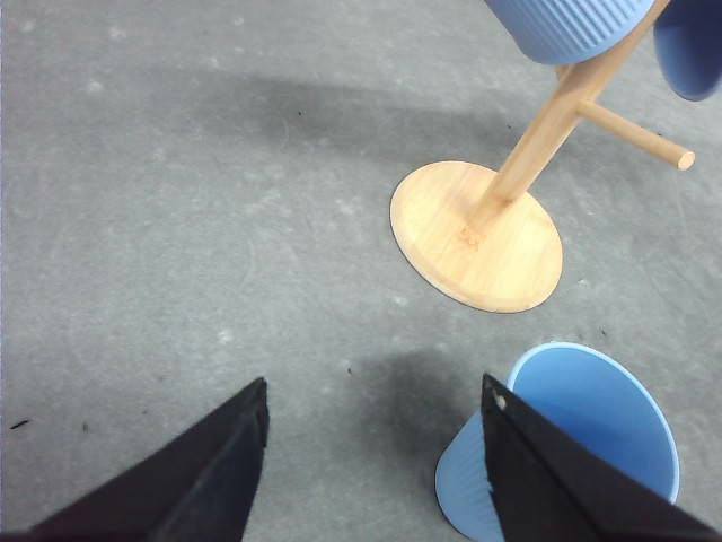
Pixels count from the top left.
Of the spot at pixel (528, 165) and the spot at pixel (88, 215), the spot at pixel (528, 165) is higher.
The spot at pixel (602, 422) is 3.2 inches above the floor.
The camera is 11.6 inches above the floor.
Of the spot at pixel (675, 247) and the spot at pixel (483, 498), the spot at pixel (675, 247) is lower.
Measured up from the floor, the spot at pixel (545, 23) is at 7.5 inches.
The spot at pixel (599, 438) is 2.9 inches above the floor.
